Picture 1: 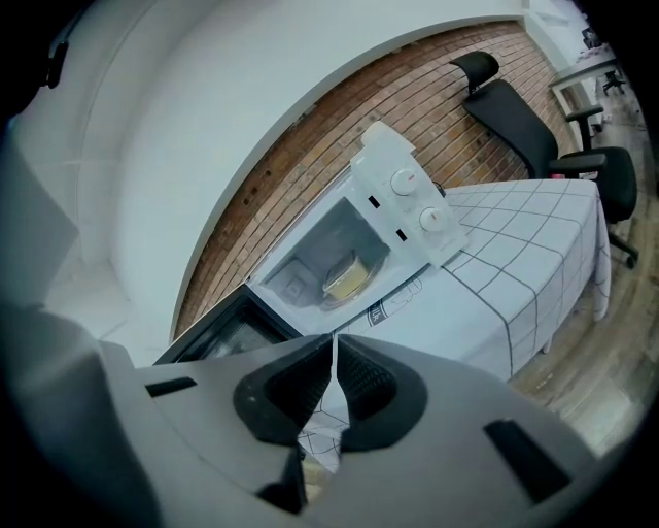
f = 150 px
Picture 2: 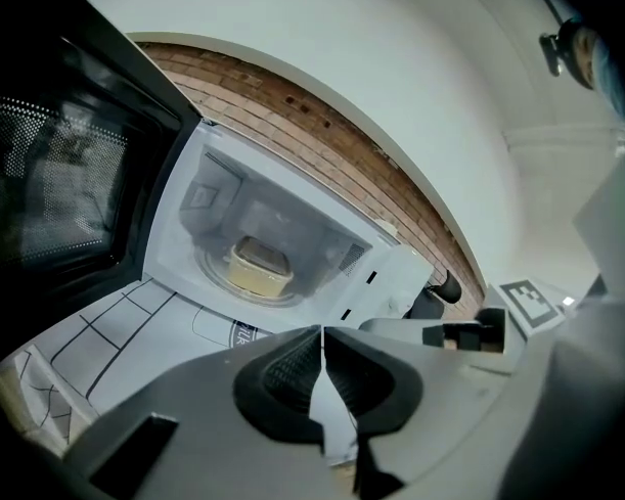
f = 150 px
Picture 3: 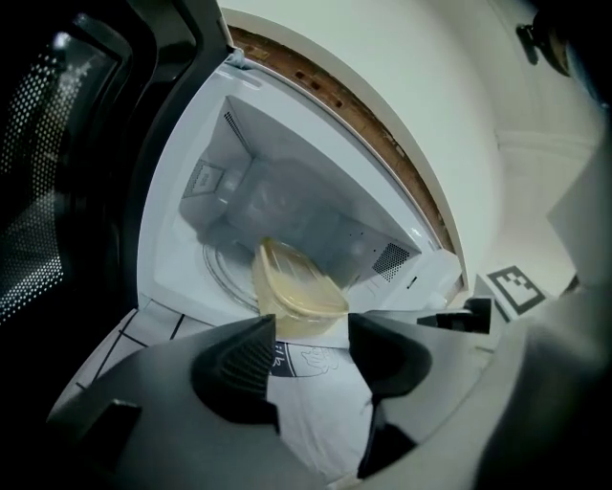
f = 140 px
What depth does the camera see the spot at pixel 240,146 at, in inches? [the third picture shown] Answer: Approximately 7.0in.
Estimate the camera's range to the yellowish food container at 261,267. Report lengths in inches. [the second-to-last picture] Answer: Somewhere near 9.4in.
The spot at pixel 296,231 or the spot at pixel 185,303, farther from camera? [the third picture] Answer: The spot at pixel 296,231 is deeper.
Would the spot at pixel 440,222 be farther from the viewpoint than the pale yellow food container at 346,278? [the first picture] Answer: No
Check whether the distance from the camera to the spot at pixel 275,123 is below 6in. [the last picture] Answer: Yes
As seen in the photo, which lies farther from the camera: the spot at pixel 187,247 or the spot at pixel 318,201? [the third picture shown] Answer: The spot at pixel 318,201 is more distant.
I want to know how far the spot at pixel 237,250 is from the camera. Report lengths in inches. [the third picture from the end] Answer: The camera is 33.0in from the spot at pixel 237,250.
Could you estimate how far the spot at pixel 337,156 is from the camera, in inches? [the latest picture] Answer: The spot at pixel 337,156 sits about 4.0in away.
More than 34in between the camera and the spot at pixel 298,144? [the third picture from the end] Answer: No
